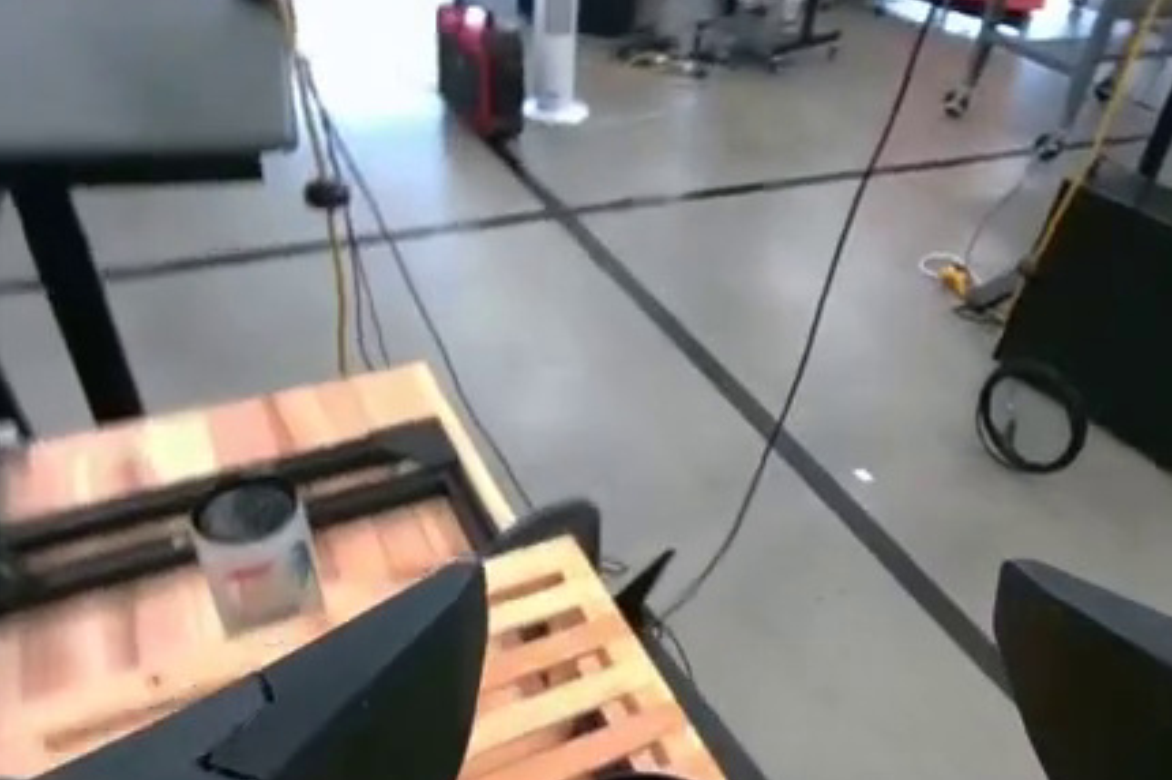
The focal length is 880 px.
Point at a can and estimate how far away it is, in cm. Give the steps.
Pixel: (249, 516)
Endpoints: (199, 565), (309, 534)
Apparent size = √((309 − 199)² + (565 − 534)²) = 114 px
Actual size ≈ 5.7 cm
Distance = focal length × actual size / apparent size = 880 × 5.7 / 114 = 44.0 cm
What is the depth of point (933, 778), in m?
1.496
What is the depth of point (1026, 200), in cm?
361.7
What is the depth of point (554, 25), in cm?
348.8
